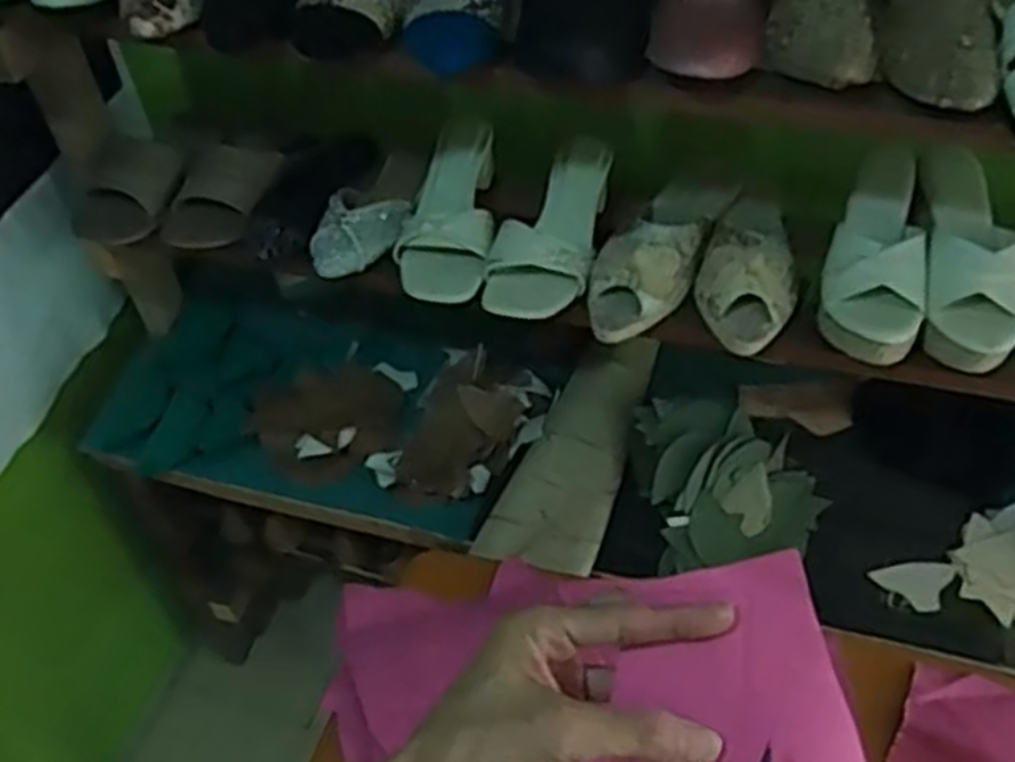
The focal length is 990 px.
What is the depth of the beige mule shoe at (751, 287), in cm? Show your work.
Opposite edges: (745, 196), (745, 357)
True size across the line of sight: about 15.2 cm
Size in the image = 357 - 196 = 161 px
Depth = focal length * true size / size in the image = 990 * 15.2 / 161 = 93.5 cm
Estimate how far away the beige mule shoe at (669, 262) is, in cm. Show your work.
Opposite edges: (689, 181), (606, 345)
True size across the line of sight: about 17.7 cm
Size in the image = sqrt((689 - 606)^2 + (345 - 181)^2) = 184 px
Depth = focal length * true size / size in the image = 990 * 17.7 / 184 = 95.2 cm
